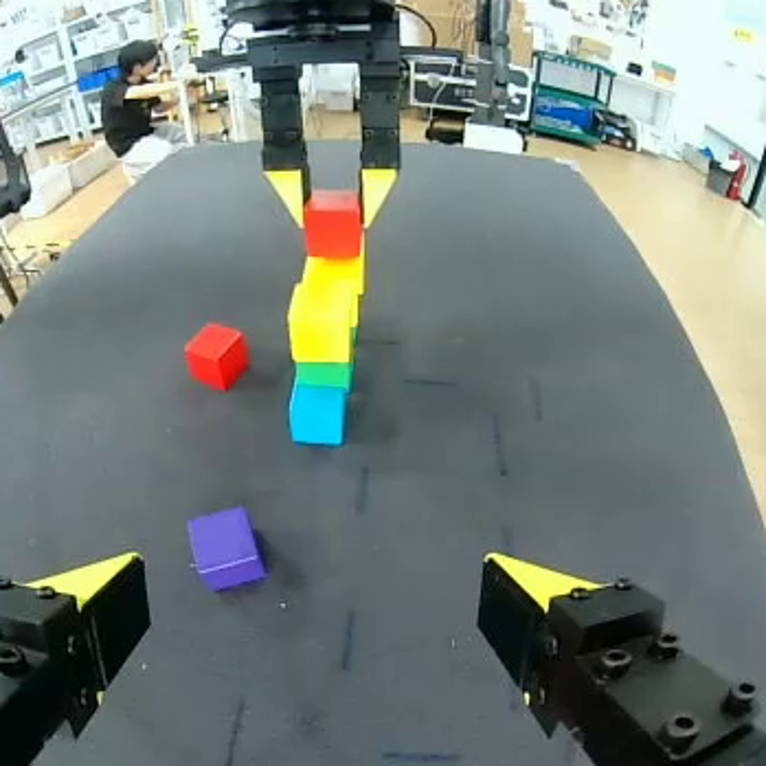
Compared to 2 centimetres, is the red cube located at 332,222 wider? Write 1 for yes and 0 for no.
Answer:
1
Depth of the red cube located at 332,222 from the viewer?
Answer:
24.2 centimetres
